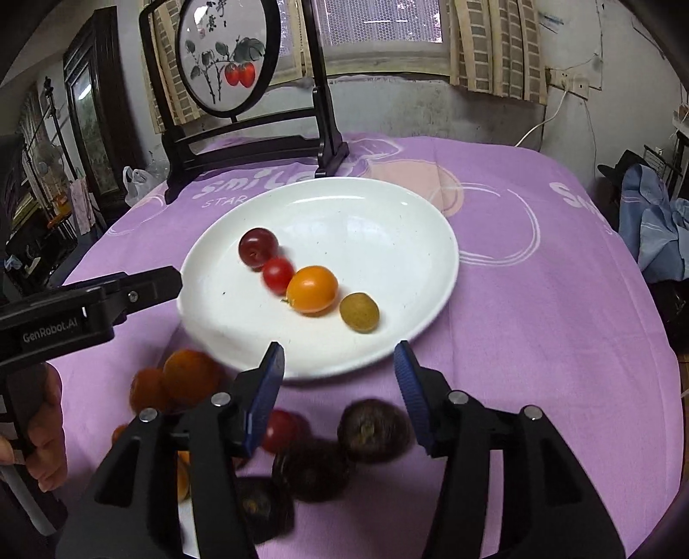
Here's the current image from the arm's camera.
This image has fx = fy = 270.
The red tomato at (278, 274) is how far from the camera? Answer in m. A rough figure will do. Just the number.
0.21

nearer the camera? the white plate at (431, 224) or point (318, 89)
white plate at (431, 224)

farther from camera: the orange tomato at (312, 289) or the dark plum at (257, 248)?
dark plum

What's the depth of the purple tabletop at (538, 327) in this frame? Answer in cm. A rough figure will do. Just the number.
16

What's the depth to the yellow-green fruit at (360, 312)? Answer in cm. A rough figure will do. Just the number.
18

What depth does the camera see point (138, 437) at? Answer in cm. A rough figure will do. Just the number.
5

